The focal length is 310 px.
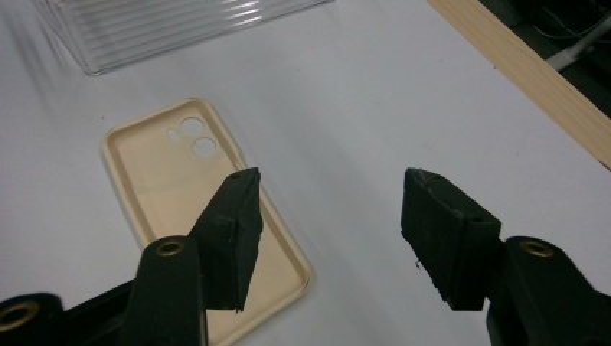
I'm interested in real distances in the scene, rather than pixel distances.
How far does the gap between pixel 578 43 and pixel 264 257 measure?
5.325ft

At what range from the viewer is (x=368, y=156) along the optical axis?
0.255 metres

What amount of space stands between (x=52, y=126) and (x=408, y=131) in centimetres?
27.8

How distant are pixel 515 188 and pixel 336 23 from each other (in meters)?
0.224

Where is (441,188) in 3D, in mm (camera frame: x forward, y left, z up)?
(80, -35, -4)

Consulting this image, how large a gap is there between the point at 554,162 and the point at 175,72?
13.42 inches

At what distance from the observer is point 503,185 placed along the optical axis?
26.2 cm

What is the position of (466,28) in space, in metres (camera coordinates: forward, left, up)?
(0.365, -0.190, 0.171)

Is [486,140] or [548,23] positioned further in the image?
[548,23]

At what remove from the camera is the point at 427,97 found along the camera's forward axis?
29.0 cm

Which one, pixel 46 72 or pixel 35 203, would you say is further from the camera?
pixel 46 72

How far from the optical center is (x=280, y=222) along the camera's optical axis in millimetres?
219

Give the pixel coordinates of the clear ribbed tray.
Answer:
[166,28]

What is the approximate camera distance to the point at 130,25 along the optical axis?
0.272 metres

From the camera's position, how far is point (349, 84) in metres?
0.283

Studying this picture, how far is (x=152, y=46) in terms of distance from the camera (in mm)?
267

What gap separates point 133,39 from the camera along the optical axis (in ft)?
0.875

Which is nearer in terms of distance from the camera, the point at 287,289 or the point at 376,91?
the point at 287,289
